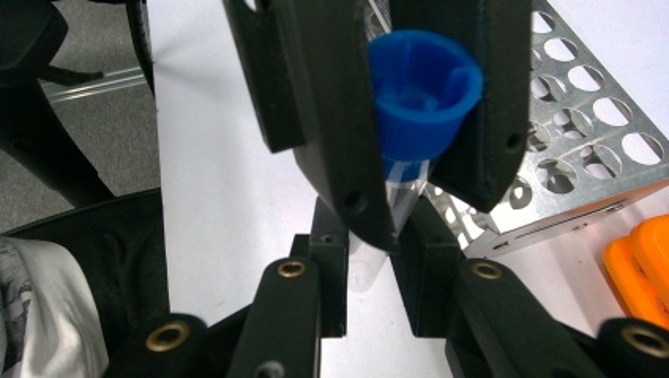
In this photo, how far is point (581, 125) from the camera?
6.79 inches

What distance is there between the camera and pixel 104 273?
0.329 m

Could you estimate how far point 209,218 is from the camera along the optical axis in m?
0.240

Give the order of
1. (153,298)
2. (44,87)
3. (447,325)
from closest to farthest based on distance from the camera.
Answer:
(447,325), (153,298), (44,87)

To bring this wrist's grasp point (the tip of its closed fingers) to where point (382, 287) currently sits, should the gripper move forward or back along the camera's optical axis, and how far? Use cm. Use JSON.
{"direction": "forward", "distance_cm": 10.2}

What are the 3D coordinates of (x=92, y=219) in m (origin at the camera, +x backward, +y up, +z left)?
(-0.426, -0.039, 0.303)

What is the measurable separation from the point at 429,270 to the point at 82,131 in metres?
1.313

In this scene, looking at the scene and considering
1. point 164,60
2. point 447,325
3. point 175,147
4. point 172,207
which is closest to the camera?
point 447,325

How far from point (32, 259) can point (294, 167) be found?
0.271 metres

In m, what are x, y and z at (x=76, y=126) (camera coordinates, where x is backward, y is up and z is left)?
(-1.088, 0.199, 0.824)

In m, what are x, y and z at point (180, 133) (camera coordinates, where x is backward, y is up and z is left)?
(-0.270, 0.044, 0.121)

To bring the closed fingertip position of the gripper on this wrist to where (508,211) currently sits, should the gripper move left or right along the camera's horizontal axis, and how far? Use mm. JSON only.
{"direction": "right", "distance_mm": 70}

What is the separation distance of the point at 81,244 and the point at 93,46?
122.1cm

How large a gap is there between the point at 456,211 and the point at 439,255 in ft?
0.406

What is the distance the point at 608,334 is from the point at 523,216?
4.36 inches

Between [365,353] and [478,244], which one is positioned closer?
[478,244]

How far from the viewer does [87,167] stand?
0.443 meters

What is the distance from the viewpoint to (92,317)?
306 mm

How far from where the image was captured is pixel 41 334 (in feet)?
0.883

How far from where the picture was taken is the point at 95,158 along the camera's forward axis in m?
1.037

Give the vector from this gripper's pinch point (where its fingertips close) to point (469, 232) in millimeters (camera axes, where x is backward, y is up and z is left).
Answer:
(-68, -16, -62)

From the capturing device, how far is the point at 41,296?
0.292 metres

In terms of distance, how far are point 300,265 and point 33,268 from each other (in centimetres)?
35.9

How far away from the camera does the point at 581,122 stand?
0.173 m

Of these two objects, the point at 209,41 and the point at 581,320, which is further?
the point at 209,41

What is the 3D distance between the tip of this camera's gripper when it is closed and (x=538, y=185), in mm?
99

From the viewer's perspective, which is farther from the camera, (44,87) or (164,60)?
(44,87)
